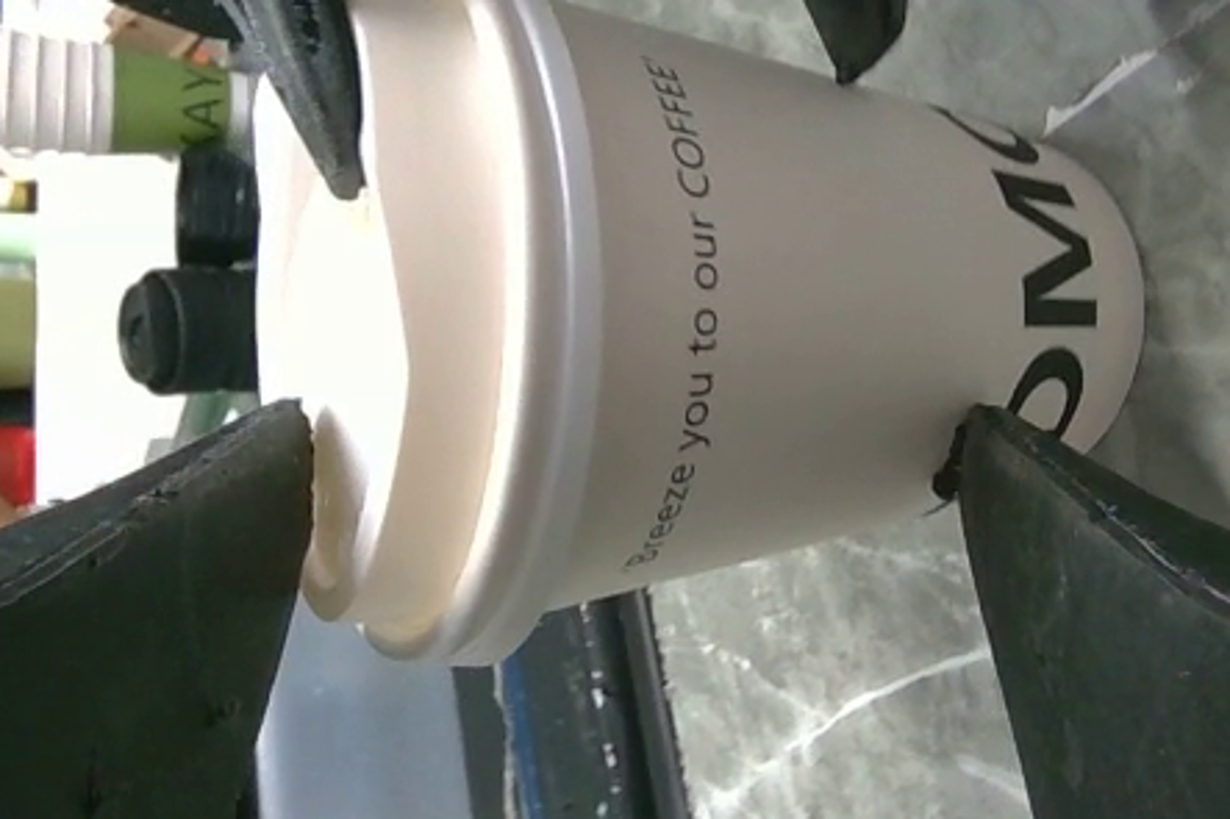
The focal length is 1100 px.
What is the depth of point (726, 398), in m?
0.121
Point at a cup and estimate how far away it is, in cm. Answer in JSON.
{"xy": [662, 306], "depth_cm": 11.5}
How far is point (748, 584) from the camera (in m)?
0.261
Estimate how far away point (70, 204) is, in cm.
232.1
